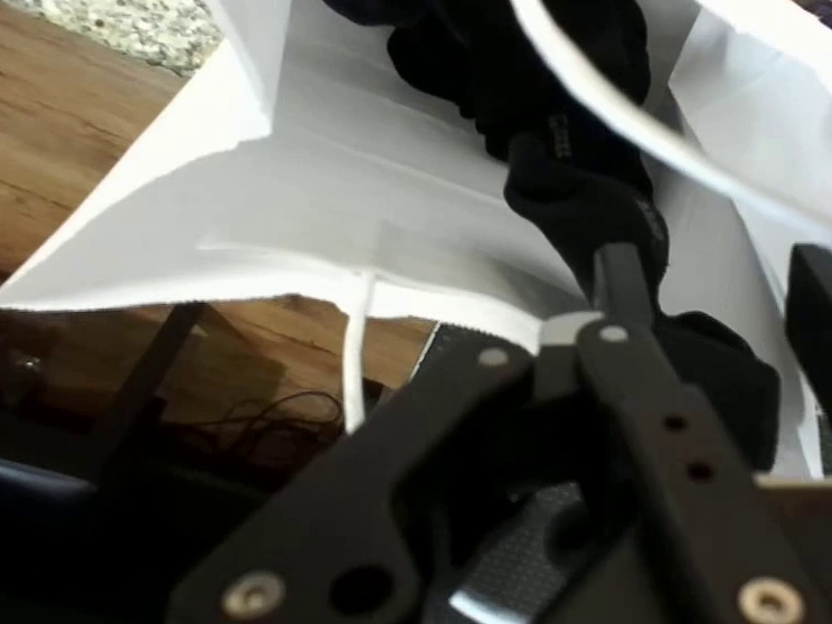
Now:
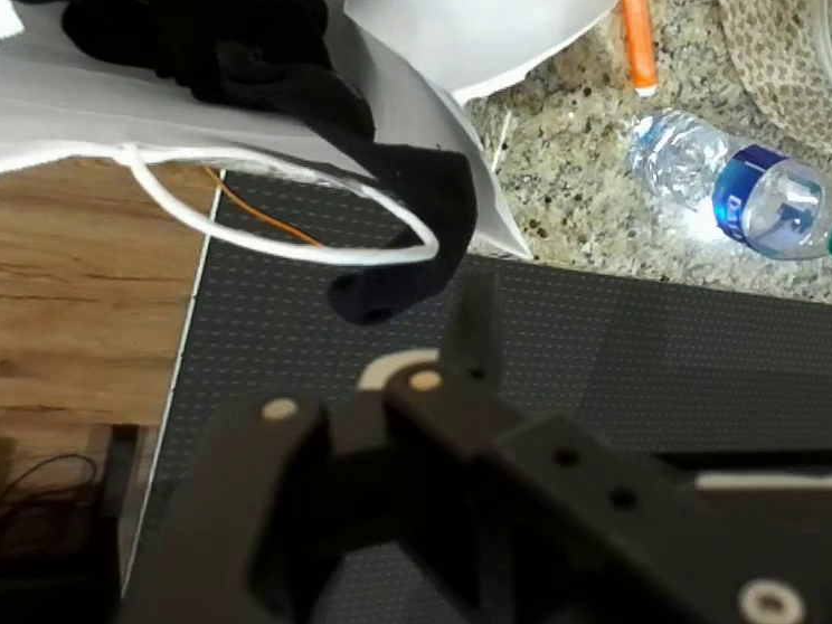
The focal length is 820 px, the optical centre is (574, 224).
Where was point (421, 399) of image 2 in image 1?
on the gripper
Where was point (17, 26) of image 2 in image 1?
[273, 125]
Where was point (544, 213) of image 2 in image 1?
out of view
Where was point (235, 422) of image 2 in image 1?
on the gripper
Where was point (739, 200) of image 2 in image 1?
out of view
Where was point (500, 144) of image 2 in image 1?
hidden
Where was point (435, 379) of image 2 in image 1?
on the gripper
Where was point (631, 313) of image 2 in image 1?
out of view
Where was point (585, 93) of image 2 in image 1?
out of view
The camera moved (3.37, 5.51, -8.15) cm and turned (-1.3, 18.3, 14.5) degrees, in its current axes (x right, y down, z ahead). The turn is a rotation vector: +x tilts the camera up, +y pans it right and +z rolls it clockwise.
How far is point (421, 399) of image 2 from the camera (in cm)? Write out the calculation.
In image 1: it moves with the camera, so can't triangulate
Depth by eye ≈ 11.1 cm
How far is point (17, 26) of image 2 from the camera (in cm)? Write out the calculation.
In image 1: (273, 125)
Lens distortion: small
Corrected for the turn = (273, 125) rotated by (1.3, -18.3, -14.5) degrees = (-98, 217)
Shift in y = 217 − 26 = 191 px
Pixels from centre = 217 − 224 = -7 px
Depth = (focal length × move down − pixels from centre × move ahead) / shift = (820 × 5.51 − (-7) × (-8.15)) / 191 = (4518.2 − 57.05) / 191 = 4461.15 / 191 = 23.4 cm
